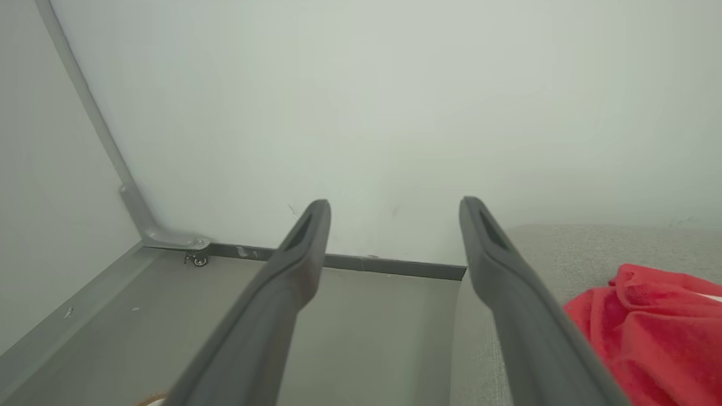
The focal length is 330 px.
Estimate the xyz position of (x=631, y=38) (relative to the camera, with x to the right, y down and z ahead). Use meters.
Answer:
(0.403, -0.247, 0.469)

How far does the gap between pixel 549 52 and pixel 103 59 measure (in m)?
0.93

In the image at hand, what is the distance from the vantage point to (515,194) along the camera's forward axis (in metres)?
0.66

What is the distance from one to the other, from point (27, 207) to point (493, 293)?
38.60 inches

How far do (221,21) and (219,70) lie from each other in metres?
0.10

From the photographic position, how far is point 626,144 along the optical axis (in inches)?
21.52

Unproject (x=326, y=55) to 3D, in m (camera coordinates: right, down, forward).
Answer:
(-0.063, -0.272, 0.627)

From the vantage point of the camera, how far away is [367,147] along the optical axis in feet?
2.29

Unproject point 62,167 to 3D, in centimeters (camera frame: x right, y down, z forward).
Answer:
(-69.3, -8.2, 78.2)

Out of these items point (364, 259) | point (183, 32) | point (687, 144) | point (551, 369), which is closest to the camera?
point (551, 369)

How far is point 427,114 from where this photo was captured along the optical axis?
2.056 feet

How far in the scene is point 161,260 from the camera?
1.02 m

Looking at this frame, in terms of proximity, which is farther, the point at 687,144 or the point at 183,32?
the point at 183,32

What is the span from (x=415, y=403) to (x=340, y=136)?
548 millimetres

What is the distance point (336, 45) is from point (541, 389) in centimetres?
64.4

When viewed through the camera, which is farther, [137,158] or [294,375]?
[137,158]

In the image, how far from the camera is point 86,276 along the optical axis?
0.83 m

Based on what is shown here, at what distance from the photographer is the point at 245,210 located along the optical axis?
35.27 inches

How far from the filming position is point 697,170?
52.9 cm

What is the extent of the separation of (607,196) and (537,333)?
69.5cm

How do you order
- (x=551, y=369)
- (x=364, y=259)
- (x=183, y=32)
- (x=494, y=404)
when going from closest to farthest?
1. (x=551, y=369)
2. (x=494, y=404)
3. (x=183, y=32)
4. (x=364, y=259)

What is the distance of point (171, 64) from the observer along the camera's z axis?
2.411 feet

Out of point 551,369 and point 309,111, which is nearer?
point 551,369
